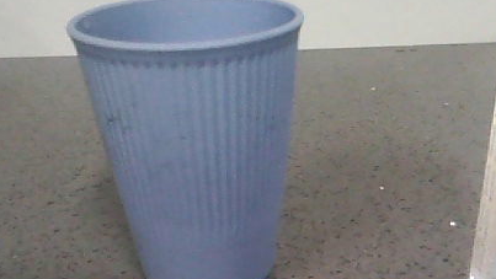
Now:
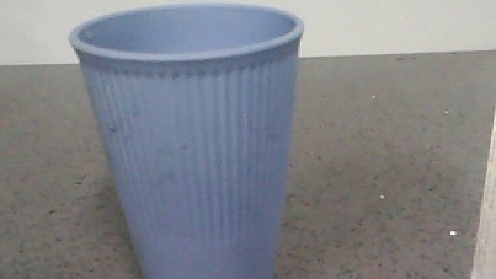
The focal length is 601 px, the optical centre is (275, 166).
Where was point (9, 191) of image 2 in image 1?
[7, 182]
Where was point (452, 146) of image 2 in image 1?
[451, 138]
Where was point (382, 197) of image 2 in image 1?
[381, 188]
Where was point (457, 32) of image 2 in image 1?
[457, 24]
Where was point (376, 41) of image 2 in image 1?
[375, 33]
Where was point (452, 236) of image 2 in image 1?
[451, 227]
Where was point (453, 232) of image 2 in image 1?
[453, 223]
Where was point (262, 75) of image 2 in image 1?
[261, 63]
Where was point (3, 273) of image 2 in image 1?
[1, 264]
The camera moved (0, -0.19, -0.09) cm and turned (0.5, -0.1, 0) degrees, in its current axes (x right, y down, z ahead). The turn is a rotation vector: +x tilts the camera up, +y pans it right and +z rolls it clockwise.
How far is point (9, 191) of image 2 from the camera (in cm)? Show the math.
In image 1: (7, 182)
Lens distortion: small
With the camera's turn undone = (7, 182) rotated by (-0.5, 0.1, 0) degrees = (8, 187)
Shift in y = 187 - 191 = -4 px, too small to triangulate
Estimated depth ≈ 33.7 cm
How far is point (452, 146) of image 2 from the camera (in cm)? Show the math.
In image 1: (451, 138)
Lens distortion: small
With the camera's turn undone = (451, 138) rotated by (-0.5, 0.1, 0) degrees = (452, 143)
Shift in y = 143 - 146 = -3 px, too small to triangulate
Estimated depth ≈ 37.9 cm
